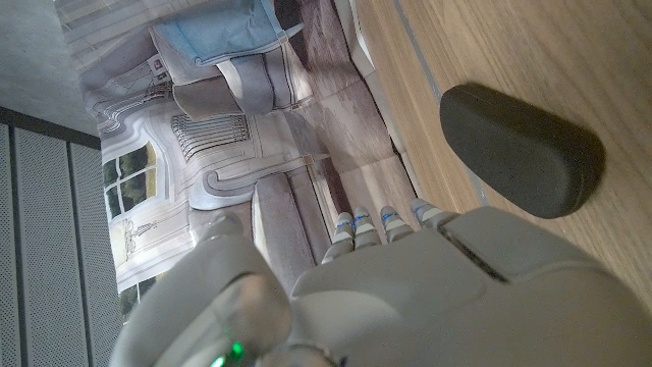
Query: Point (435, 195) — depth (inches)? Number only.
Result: 18.3
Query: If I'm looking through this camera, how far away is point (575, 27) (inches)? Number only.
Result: 5.3
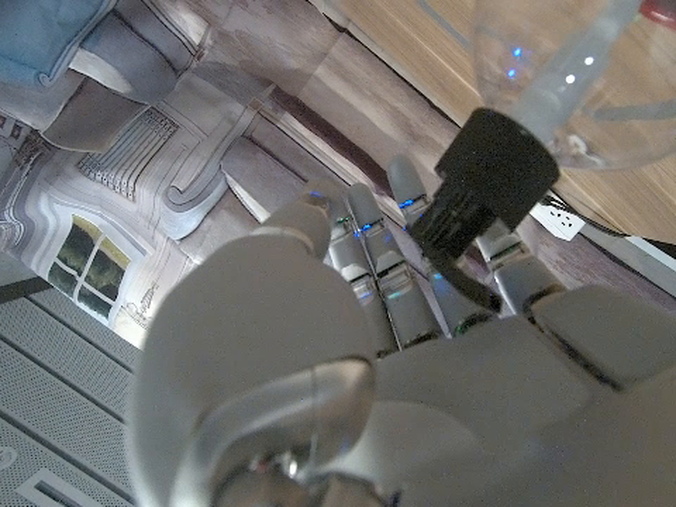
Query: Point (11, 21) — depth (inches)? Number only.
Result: 26.2
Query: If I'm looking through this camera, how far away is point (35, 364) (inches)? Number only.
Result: 52.7
